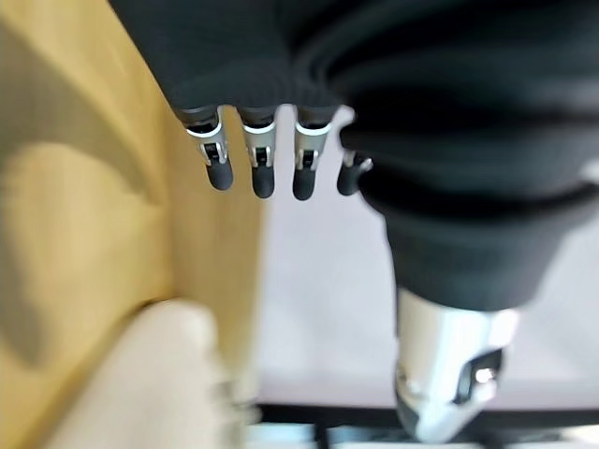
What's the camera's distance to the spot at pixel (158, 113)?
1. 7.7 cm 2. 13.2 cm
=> 2
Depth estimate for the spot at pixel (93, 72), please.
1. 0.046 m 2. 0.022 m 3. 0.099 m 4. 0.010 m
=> 3
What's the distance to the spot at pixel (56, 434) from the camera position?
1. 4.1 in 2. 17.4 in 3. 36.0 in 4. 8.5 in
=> 1
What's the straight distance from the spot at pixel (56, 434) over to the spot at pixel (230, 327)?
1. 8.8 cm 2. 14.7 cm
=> 1
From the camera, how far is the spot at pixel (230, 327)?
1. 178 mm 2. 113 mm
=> 1
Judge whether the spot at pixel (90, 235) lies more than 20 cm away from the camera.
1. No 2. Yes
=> 1
